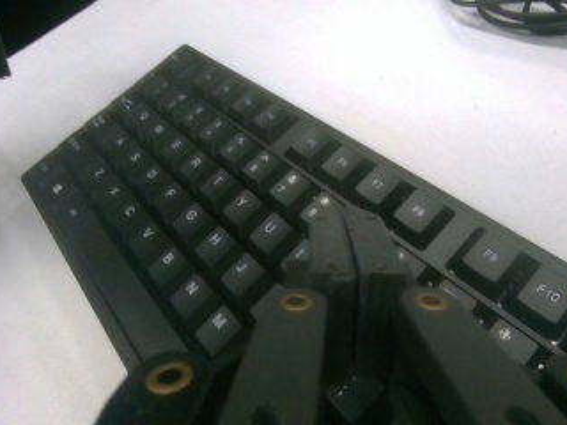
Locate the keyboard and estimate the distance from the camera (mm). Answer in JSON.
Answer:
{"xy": [199, 177], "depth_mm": 182}

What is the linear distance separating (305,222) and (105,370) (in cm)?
10.2

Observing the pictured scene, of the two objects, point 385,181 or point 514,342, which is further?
point 385,181

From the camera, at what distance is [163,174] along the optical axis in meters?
0.190

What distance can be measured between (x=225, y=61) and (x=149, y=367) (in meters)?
0.228

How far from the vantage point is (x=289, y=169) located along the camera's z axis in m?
0.168

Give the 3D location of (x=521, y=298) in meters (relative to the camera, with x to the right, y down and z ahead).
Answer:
(0.071, 0.026, 0.110)

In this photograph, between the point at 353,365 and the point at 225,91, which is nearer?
the point at 353,365

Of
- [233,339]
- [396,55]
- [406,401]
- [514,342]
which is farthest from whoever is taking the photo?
[396,55]

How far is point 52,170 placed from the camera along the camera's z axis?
220 mm

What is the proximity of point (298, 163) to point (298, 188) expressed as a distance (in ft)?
0.052

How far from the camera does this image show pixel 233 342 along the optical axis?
131mm

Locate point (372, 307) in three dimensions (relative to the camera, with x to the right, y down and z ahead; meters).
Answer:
(0.018, 0.019, 0.077)

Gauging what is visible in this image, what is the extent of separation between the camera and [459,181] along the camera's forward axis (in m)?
0.157

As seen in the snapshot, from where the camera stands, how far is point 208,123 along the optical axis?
0.659 ft

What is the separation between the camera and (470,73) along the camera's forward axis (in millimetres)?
186

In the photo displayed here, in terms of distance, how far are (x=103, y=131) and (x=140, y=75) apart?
0.223 ft

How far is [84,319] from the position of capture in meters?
0.179
